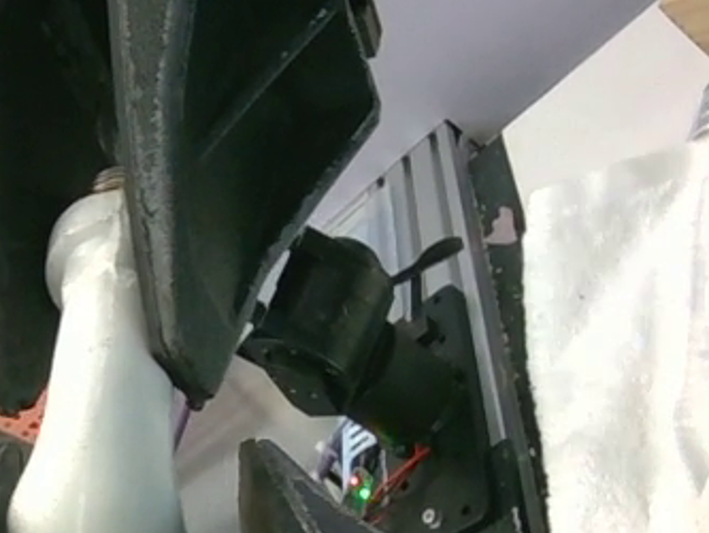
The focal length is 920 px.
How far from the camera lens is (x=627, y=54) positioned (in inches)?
26.71

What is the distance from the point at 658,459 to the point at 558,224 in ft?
0.52

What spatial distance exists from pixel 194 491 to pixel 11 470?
26.71 inches

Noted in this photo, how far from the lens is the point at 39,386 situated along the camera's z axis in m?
0.14

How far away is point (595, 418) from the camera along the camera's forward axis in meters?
0.48

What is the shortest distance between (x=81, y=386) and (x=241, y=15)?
75mm

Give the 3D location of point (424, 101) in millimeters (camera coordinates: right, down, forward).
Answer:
(53, -136, 818)

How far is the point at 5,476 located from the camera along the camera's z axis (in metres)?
0.12

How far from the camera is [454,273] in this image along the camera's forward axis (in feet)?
2.23

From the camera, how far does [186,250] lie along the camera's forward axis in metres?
0.13

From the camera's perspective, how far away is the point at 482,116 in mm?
830

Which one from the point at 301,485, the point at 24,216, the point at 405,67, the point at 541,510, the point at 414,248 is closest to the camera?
the point at 301,485

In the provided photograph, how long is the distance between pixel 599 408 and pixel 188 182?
14.95 inches

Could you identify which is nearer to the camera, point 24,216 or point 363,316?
point 24,216

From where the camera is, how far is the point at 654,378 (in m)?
0.48

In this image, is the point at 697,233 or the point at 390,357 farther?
the point at 390,357

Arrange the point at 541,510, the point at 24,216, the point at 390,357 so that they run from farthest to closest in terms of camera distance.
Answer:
the point at 390,357 > the point at 541,510 > the point at 24,216

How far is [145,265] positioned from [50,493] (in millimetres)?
38

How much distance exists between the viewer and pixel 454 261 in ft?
2.26

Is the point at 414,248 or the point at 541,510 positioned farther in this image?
the point at 414,248

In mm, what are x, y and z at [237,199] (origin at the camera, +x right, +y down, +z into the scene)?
(-19, -11, 152)

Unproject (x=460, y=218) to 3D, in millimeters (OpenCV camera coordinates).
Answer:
(73, -34, 716)

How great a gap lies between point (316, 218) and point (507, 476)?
1.344ft
